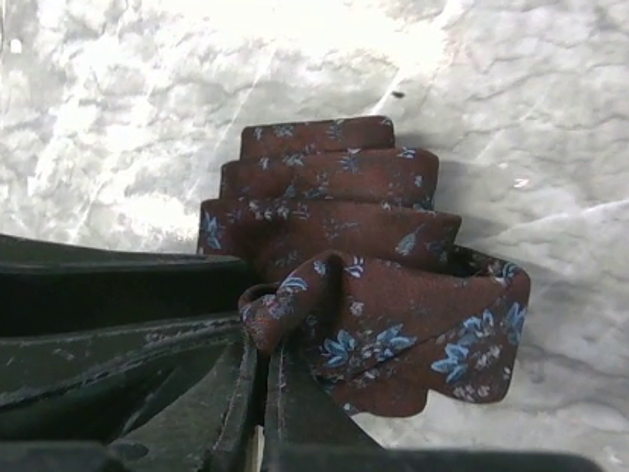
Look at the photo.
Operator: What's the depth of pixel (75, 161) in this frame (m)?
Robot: 0.240 metres
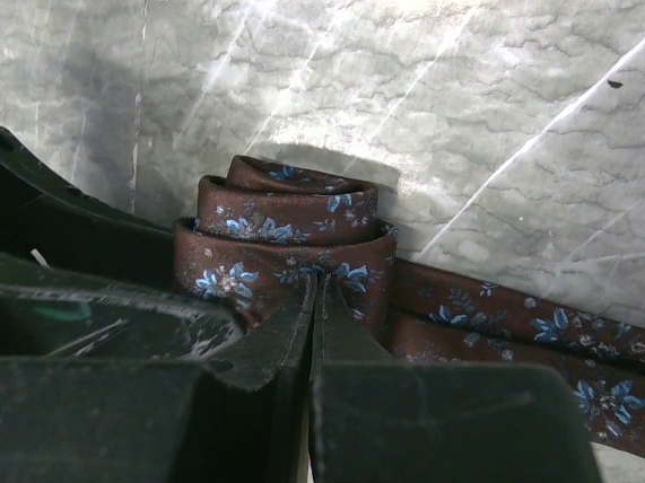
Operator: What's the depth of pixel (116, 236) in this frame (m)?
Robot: 0.179 metres
